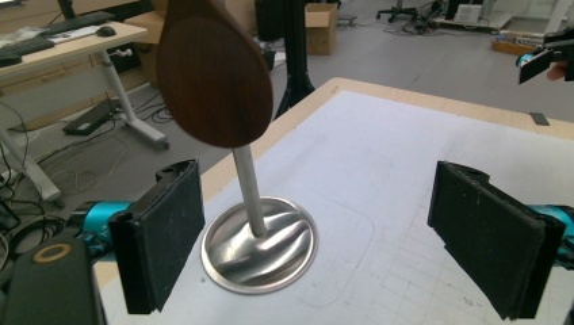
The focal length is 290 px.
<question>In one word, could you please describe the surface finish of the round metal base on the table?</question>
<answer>Shiny</answer>
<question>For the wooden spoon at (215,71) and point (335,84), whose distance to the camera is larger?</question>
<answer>point (335,84)</answer>
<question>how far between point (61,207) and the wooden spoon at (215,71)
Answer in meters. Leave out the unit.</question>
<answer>1.578</answer>
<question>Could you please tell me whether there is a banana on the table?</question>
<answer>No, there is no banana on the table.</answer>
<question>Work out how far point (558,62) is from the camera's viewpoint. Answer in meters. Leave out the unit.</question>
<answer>0.319</answer>
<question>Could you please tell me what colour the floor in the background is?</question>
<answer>The floor is grey.</answer>
